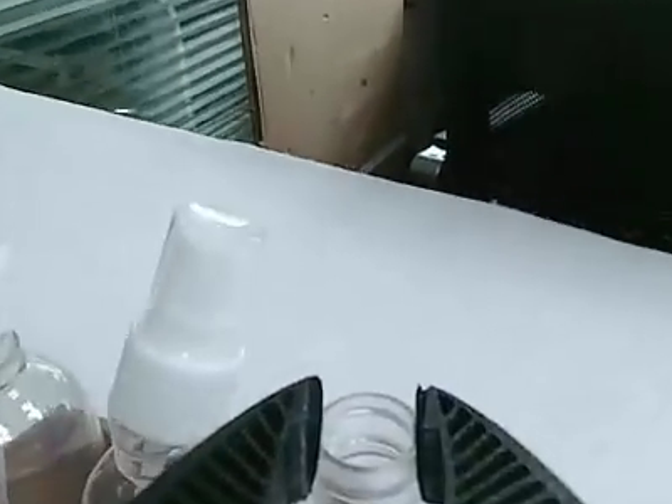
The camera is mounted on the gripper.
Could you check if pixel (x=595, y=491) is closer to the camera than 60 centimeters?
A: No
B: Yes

B: Yes

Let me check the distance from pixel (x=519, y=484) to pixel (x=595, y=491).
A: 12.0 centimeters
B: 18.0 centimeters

B: 18.0 centimeters

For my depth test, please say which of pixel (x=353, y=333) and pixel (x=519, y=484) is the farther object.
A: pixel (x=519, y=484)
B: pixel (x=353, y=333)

B: pixel (x=353, y=333)

